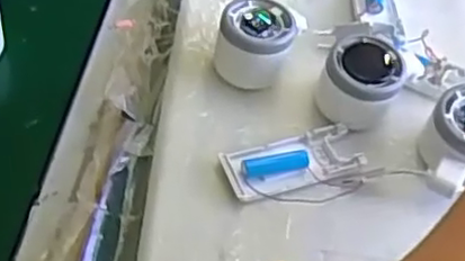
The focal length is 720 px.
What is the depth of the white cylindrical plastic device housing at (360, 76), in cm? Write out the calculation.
Endpoints: (360, 34), (360, 130)
Real size ≈ 7.3 cm
Size in pixels = 130 - 34 = 96 px
Distance = focal length * real size / size in pixels = 720 * 7.3 / 96 = 54.8 cm
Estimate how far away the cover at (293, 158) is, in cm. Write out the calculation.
Endpoints: (232, 188), (363, 154)
Real size ≈ 10.1 cm
Size in pixels = sqrt((363 - 232)^2 + (188 - 154)^2) = 135 px
Distance = focal length * real size / size in pixels = 720 * 10.1 / 135 = 53.9 cm
